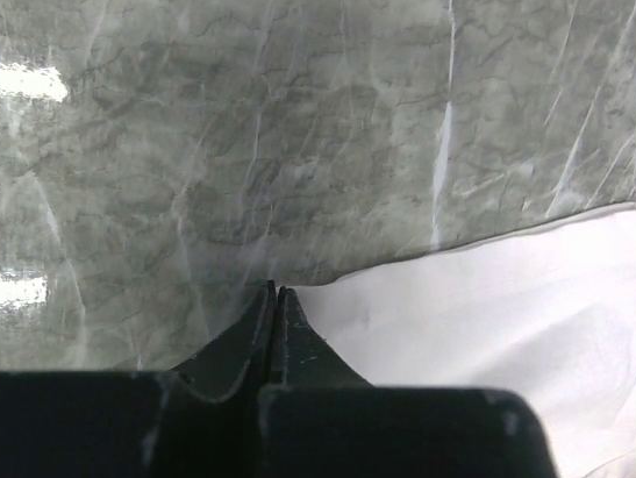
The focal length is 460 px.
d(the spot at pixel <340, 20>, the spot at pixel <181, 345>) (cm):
11.3
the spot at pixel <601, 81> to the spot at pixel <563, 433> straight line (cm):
16.4
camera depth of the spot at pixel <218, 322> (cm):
14.9
